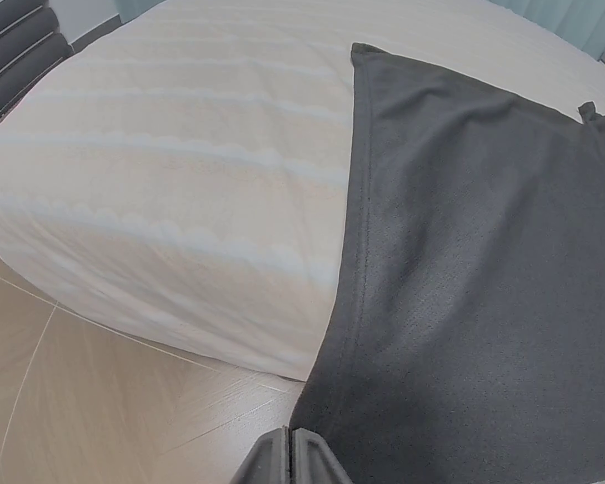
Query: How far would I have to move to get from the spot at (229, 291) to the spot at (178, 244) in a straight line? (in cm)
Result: 5.0 centimetres
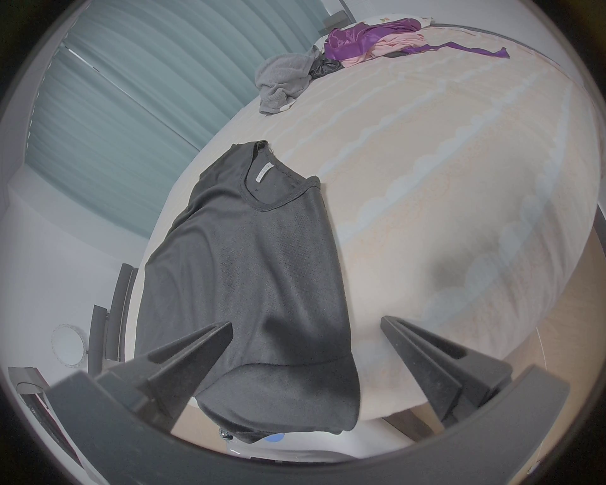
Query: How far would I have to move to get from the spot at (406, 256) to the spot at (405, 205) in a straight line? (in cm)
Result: 3.6 centimetres
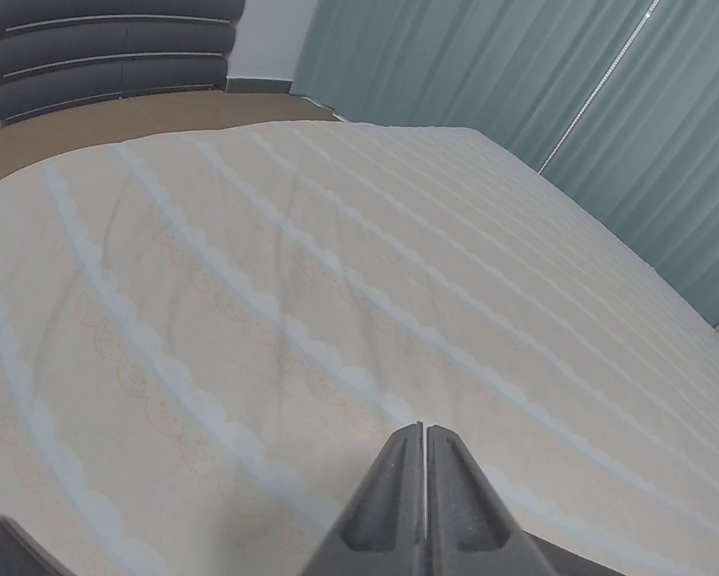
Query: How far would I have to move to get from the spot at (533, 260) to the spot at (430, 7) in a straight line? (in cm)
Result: 156.2 centimetres
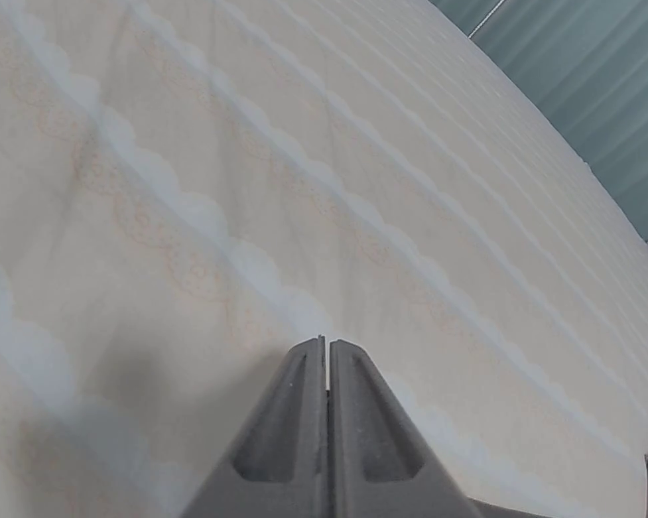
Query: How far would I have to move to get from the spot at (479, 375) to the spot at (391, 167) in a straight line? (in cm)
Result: 14.3 centimetres
